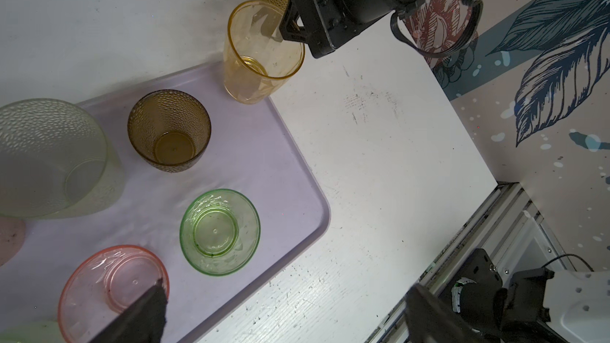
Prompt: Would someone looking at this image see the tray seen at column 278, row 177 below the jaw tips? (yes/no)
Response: no

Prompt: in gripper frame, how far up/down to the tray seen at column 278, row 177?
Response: down: 9.2 cm

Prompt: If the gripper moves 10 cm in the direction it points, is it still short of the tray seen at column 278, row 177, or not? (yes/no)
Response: yes

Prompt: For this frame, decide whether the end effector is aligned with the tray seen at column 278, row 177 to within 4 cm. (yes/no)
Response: no

